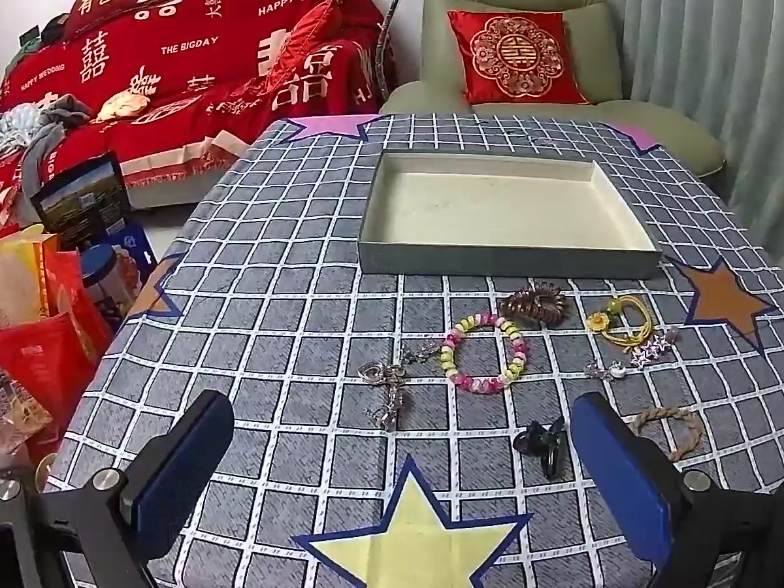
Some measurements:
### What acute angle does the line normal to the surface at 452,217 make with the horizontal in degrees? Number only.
89

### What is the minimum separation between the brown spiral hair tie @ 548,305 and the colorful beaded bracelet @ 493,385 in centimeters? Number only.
1.1

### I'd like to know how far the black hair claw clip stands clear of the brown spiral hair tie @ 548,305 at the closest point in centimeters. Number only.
9.3

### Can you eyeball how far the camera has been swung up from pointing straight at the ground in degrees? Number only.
47

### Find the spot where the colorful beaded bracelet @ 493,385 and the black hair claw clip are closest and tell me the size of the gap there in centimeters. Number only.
4.0

